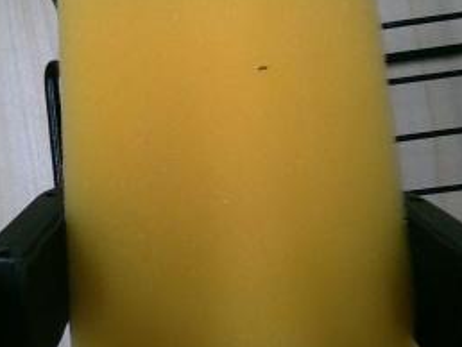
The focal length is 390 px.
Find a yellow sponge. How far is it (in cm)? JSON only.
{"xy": [230, 177], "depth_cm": 6.9}
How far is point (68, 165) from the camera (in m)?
0.077
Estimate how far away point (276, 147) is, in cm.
6.9
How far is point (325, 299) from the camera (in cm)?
6.9
